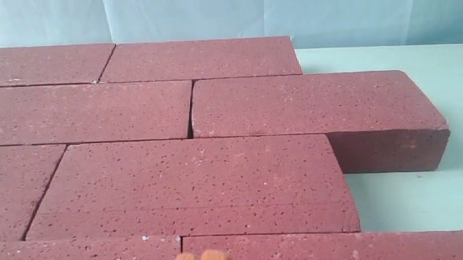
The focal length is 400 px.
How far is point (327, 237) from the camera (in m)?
0.269
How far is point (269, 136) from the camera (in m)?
0.363
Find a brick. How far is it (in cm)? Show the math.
Position in the image: (383, 126)
Opposite edges: (192, 127), (444, 119)
Size in pixels = sqrt((444 - 192)^2 + (127 - 119)^2) = 252 px
True size ≈ 23.2 cm
Depth = focal length * true size / size in pixels = 400 * 23.2 / 252 = 36.8 cm
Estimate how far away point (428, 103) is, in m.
0.388
